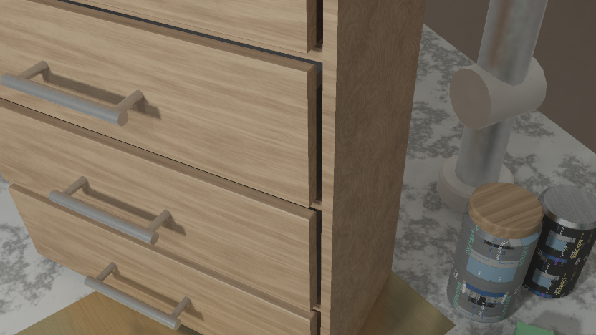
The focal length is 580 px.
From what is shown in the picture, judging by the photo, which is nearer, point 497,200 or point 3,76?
point 3,76

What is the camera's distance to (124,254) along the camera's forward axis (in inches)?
23.72

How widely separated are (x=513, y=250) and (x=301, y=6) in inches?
14.11

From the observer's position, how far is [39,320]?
0.655 meters

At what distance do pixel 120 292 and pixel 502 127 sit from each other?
0.474 m

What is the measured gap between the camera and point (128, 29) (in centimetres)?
39.5

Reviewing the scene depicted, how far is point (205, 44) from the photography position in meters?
0.372

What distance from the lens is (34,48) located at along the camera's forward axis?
1.517 feet

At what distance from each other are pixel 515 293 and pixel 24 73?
51.4cm

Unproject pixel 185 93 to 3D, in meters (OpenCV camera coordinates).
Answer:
(-0.079, -0.052, 0.406)

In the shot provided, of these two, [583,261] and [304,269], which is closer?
[304,269]

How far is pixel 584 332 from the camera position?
2.069 feet

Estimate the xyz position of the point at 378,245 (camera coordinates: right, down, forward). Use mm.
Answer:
(83, 80, 594)

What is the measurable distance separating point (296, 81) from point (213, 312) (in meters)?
0.316

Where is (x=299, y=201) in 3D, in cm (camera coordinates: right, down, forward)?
(0.1, 2.4, 41.5)

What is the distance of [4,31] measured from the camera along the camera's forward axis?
18.43 inches

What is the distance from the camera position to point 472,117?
2.254ft

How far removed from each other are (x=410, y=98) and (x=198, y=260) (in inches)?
9.63

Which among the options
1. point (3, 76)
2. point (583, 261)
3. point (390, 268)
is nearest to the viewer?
point (3, 76)

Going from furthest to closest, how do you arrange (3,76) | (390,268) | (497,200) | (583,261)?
(390,268)
(583,261)
(497,200)
(3,76)

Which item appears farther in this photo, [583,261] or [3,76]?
[583,261]

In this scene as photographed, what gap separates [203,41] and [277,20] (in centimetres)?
6.7

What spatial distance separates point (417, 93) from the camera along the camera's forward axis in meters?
0.995
